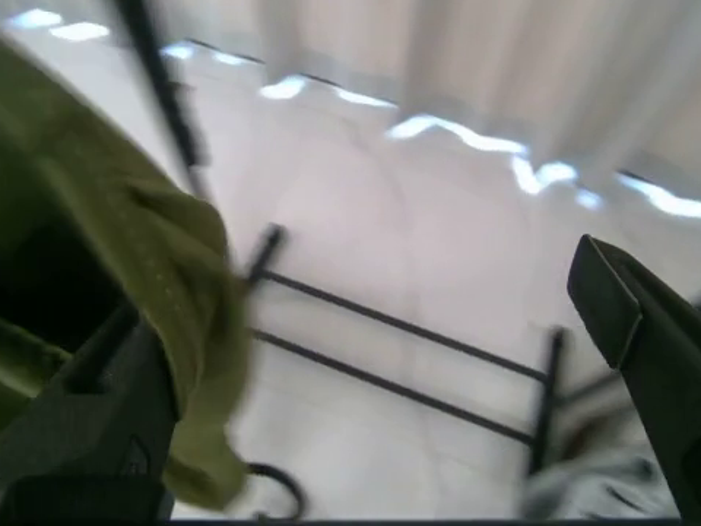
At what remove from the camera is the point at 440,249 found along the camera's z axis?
1.179 m

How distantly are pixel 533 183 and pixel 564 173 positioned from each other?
9.4 centimetres

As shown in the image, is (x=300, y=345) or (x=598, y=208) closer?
(x=300, y=345)

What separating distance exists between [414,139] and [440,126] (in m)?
0.097

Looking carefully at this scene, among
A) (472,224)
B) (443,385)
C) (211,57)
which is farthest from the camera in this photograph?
(211,57)

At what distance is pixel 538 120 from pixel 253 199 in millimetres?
785

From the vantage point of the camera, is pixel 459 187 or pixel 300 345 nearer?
pixel 300 345

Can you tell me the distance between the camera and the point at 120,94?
4.599 ft

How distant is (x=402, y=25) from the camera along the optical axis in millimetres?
1184

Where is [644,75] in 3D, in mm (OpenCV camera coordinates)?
(642, -409, 998)

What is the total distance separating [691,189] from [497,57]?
2.082ft

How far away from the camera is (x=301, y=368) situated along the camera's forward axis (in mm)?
1029

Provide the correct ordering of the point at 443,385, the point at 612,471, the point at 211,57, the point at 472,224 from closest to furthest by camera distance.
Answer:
1. the point at 612,471
2. the point at 443,385
3. the point at 472,224
4. the point at 211,57

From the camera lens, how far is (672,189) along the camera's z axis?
124.7 centimetres

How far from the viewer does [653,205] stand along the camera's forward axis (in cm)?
127.5

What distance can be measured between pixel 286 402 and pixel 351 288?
0.296 metres

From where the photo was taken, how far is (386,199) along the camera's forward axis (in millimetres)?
1250

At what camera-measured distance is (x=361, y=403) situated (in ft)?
3.278

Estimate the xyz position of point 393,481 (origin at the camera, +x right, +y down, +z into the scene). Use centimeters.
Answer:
(8.7, 43.5, 93.3)

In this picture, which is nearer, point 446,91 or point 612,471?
point 612,471

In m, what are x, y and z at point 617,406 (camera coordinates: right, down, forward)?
(0.478, 0.258, 0.823)

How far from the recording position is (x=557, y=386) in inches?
39.20

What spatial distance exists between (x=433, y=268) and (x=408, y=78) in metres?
0.515
